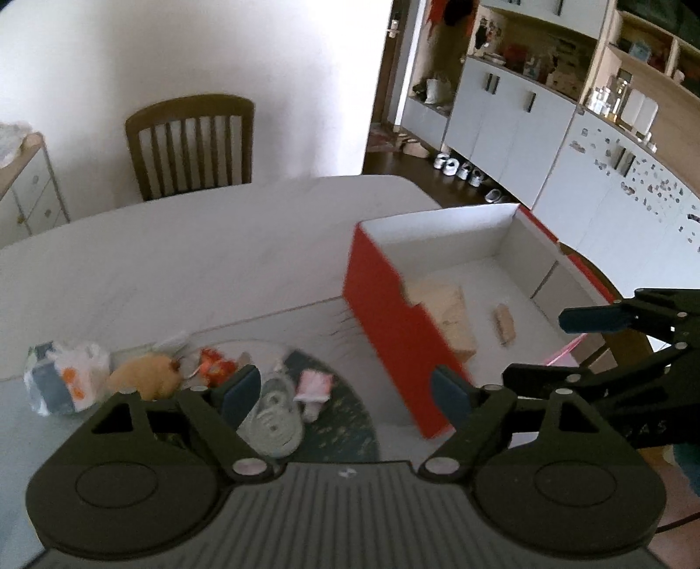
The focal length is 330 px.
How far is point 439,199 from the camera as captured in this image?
2123mm

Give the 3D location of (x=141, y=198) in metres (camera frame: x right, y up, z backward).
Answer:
(-0.790, 0.368, -1.051)

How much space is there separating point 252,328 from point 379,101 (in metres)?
3.101

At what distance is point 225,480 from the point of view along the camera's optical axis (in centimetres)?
5.9

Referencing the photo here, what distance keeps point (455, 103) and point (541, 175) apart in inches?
37.39

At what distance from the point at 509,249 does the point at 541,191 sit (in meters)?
1.712

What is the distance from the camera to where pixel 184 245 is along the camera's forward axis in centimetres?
43.1

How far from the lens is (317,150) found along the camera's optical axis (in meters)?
1.263

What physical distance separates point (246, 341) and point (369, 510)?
319 mm

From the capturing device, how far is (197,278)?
1.295 ft

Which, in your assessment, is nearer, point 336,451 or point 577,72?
point 336,451

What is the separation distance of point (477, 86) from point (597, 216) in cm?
127.2

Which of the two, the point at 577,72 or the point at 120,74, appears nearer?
the point at 120,74

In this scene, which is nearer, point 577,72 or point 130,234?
point 130,234

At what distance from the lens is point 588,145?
4.371 feet

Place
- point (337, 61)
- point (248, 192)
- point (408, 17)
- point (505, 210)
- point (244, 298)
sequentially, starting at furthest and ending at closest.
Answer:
point (408, 17)
point (337, 61)
point (248, 192)
point (505, 210)
point (244, 298)

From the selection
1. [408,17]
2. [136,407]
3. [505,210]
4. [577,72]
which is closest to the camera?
[136,407]

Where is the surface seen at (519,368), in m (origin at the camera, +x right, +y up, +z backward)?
(0.097, -0.042, -0.163)

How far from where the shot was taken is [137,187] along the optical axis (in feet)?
3.329

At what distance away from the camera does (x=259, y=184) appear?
55.6 cm

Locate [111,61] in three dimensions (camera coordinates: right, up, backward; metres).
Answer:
(-0.742, 0.734, -0.632)

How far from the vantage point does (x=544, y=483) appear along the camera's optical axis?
0.047m

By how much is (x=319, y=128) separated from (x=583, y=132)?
1488 mm
